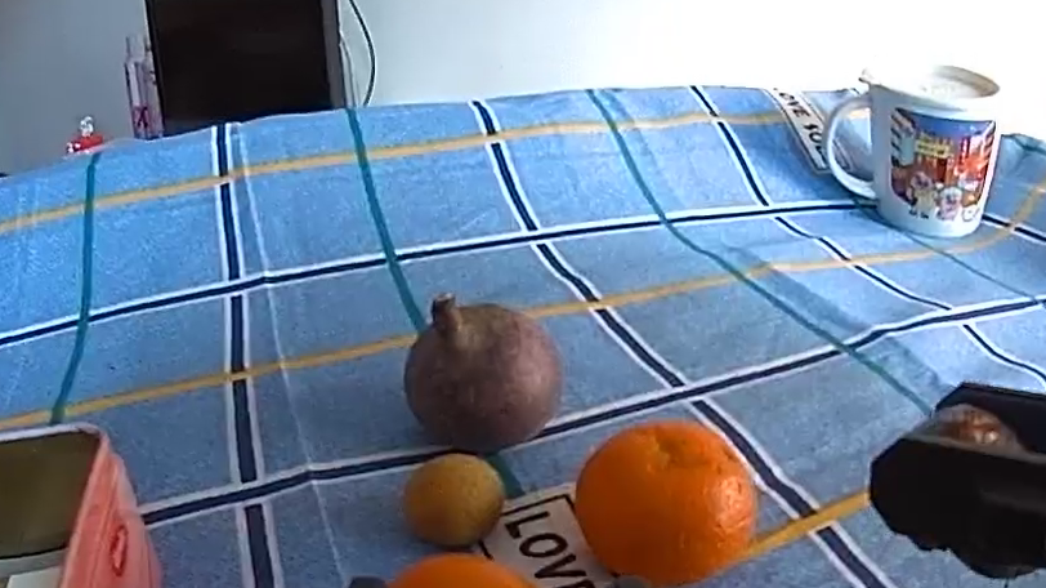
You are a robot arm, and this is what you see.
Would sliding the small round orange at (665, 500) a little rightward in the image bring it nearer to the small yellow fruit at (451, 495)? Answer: no
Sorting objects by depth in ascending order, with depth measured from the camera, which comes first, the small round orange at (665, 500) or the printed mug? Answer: the small round orange
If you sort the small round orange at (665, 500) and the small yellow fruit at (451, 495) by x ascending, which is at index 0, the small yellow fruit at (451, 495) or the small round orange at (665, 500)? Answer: the small yellow fruit
